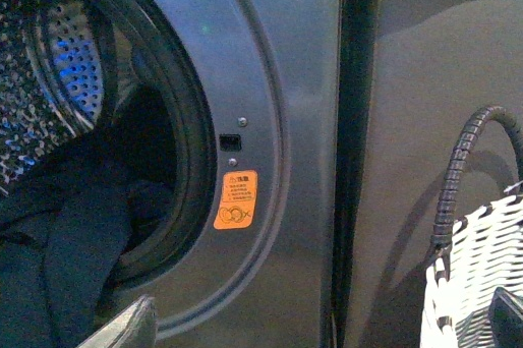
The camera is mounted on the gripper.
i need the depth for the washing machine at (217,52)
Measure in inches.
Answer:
The washing machine at (217,52) appears at a camera distance of 12.1 in.
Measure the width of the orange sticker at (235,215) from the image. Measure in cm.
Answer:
The breadth of the orange sticker at (235,215) is about 3.2 cm.
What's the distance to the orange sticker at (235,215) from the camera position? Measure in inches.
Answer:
The orange sticker at (235,215) has a depth from the camera of 15.0 in.
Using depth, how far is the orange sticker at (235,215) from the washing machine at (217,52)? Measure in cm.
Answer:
A straight line from the orange sticker at (235,215) to the washing machine at (217,52) would be 14.5 cm long.
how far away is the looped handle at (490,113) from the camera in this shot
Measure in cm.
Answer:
Measured from the camera, the looped handle at (490,113) is 26.5 cm away.
